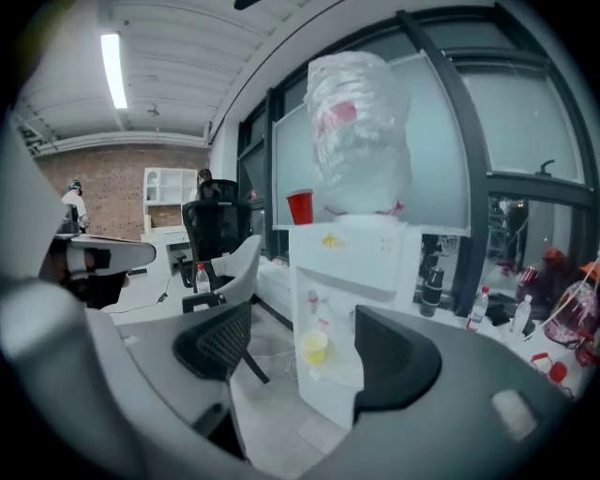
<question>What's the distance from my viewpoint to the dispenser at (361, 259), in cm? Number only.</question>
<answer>23.9</answer>
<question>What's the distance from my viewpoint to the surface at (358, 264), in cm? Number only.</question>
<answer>24.4</answer>
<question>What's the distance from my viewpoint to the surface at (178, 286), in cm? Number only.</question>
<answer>157.3</answer>
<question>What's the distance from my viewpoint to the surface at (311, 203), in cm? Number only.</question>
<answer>34.4</answer>
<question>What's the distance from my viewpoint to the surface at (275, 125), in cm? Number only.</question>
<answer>138.9</answer>
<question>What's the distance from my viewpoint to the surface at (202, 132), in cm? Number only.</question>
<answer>224.6</answer>
